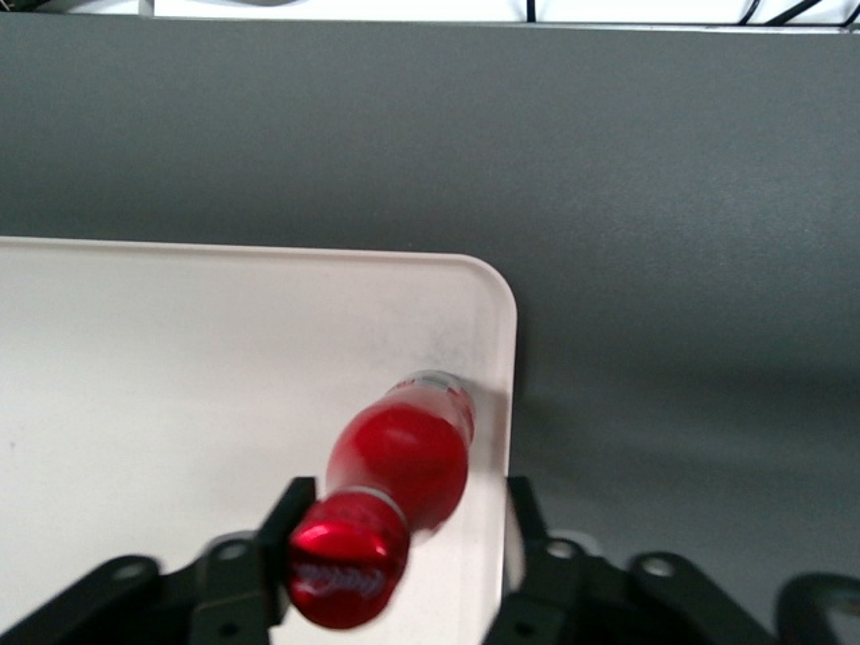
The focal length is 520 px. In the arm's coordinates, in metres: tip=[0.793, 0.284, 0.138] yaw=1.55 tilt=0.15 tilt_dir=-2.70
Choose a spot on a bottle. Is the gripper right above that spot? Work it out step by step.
Bottle: pixel (399, 464)
Where the gripper would land: (403, 500)
Offset right in the picture ~ -0.002 m
Offset up in the picture ~ 0.008 m
Picture right, in the arm's axes = (cos(yaw), sin(yaw)) = (cos(1.55), sin(1.55)) = (0.021, 1.000)
Picture up, in the arm's axes = (-sin(yaw), cos(yaw)) = (-1.000, 0.021)
Move = offset right * picture right + offset up * picture up = -0.002 * (0.021, 1.000) + 0.008 * (-1.000, 0.021) = (-0.008, -0.002) m
Target = tip + move = (0.793, 0.284) + (-0.008, -0.002) = (0.785, 0.282) m
Distance to move = sqrt((-0.008)**2 + (-0.002)**2) = 0.008 m
Lined up (within 0.02 m)? 0.008 < 0.02, so yes
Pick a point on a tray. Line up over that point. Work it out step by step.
Tray: pixel (200, 375)
Where the gripper would land: (403, 500)
Offset right in the picture ~ -0.141 m
Offset up in the picture ~ 0.026 m
Picture right, in the arm's axes = (cos(yaw), sin(yaw)) = (cos(1.55), sin(1.55)) = (0.021, 1.000)
Picture up, in the arm's axes = (-sin(yaw), cos(yaw)) = (-1.000, 0.021)
Move = offset right * picture right + offset up * picture up = -0.141 * (0.021, 1.000) + 0.026 * (-1.000, 0.021) = (-0.029, -0.140) m
Target = tip + move = (0.793, 0.284) + (-0.029, -0.140) = (0.764, 0.144) m
Distance to move = sqrt((-0.029)**2 + (-0.140)**2) = 0.143 m
Lined up before moving (within 0.02 m)? 0.143 >= 0.02, so no
